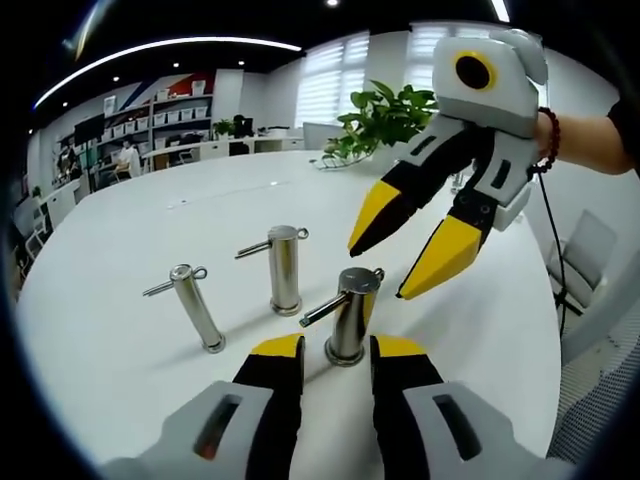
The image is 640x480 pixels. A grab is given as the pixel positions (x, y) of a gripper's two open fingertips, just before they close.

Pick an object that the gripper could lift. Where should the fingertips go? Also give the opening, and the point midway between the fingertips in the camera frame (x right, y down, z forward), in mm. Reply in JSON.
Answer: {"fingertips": [[260, 254], [302, 296]], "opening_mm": 55, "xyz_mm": [-36, 20, 140]}

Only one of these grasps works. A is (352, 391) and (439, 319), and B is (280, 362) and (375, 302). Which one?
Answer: B

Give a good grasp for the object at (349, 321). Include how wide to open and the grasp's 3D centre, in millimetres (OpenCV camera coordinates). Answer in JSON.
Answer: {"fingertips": [[314, 307], [372, 347]], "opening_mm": 40, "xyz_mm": [5, 45, 107]}

